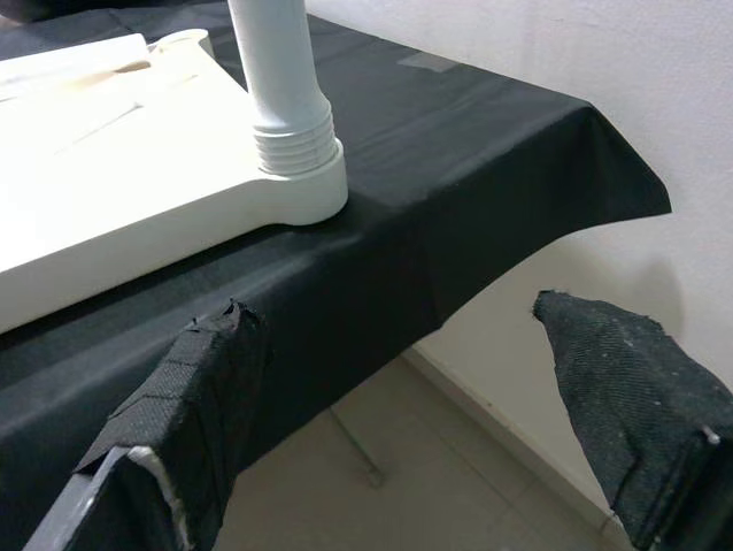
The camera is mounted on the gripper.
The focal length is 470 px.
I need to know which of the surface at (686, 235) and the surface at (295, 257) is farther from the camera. the surface at (686, 235)
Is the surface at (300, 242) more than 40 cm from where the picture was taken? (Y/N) N
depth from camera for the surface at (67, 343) 19.8 cm
